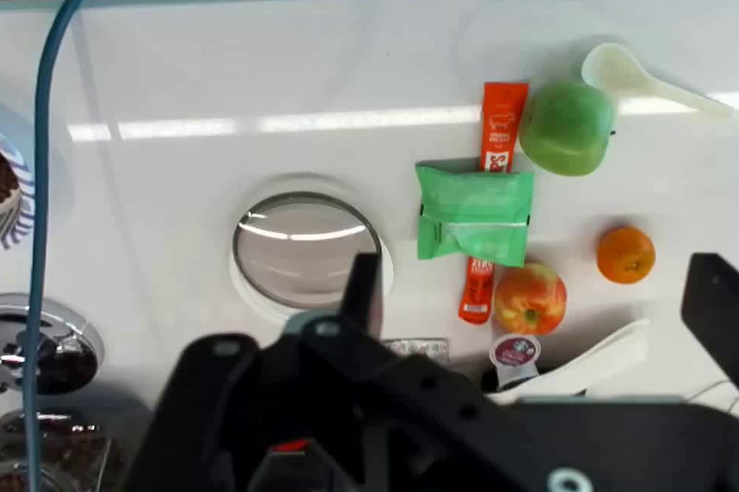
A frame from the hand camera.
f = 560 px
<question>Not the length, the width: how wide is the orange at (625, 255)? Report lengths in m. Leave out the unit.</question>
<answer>0.054</answer>
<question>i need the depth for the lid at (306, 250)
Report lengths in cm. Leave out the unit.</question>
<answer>52.7</answer>
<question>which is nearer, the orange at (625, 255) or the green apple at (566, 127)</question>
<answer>green apple</answer>
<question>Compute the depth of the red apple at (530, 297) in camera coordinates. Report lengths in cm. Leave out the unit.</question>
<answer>53.9</answer>
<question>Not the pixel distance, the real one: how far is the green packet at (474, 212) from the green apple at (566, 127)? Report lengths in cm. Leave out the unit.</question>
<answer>11.4</answer>
